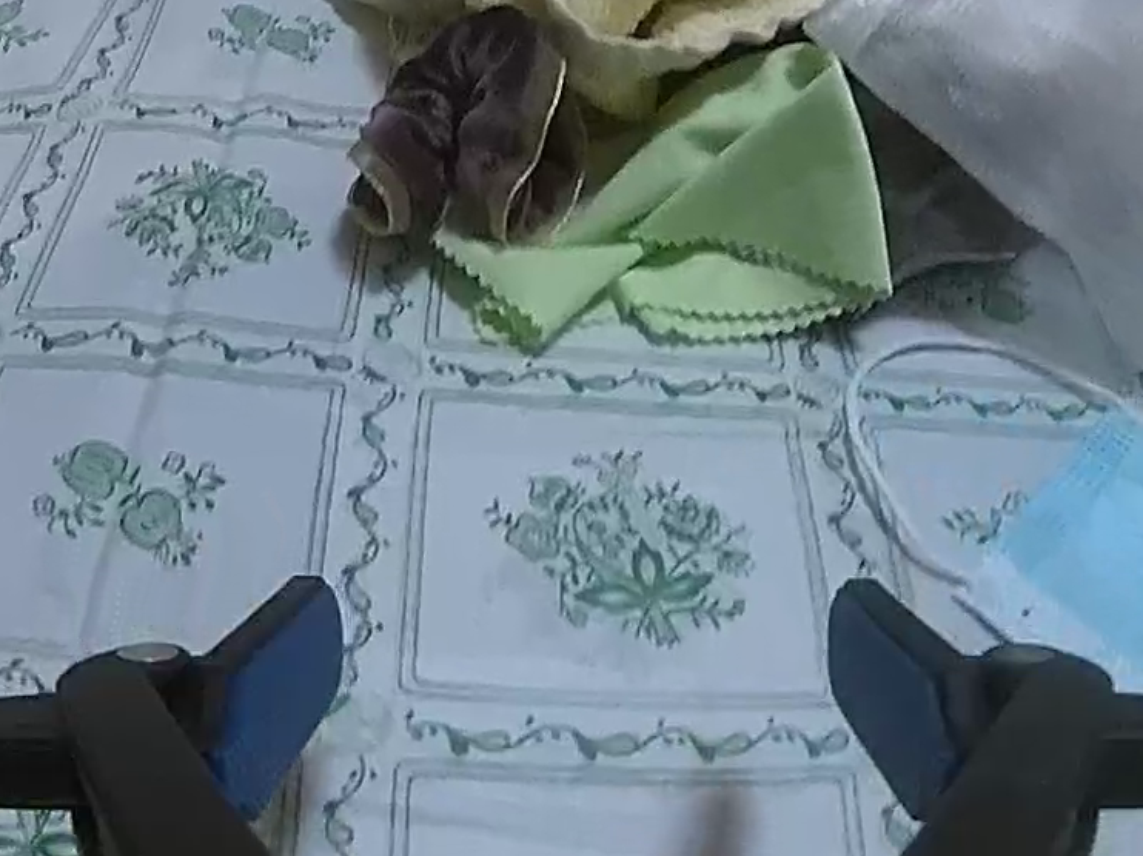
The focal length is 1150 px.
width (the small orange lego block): not in frame
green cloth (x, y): [713, 224]
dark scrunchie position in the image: [467, 131]
